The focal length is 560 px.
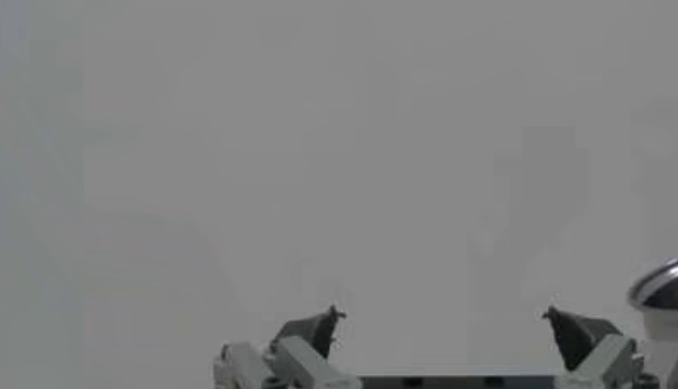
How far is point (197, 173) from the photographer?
62.7 centimetres

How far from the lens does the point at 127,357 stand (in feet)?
2.08

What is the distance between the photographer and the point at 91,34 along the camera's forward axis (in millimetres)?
643

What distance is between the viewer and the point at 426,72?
0.60m

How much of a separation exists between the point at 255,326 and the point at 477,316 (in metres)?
0.24

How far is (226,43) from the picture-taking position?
2.053 feet

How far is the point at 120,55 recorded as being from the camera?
63.9 centimetres

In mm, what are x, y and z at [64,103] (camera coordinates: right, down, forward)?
(-293, -98, 645)

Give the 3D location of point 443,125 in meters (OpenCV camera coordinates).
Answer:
(0.113, -0.074, 0.597)

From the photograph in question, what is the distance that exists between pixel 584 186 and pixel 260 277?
363mm

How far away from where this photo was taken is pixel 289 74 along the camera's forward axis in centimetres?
61.7

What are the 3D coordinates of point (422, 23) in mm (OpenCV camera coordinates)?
(91, -186, 603)

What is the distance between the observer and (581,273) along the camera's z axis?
22.72 inches

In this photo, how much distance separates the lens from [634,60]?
1.895 ft

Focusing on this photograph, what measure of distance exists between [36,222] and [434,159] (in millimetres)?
432

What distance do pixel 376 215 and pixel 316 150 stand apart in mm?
95

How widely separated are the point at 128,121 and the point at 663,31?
1.943ft

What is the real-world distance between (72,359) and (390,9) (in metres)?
0.51
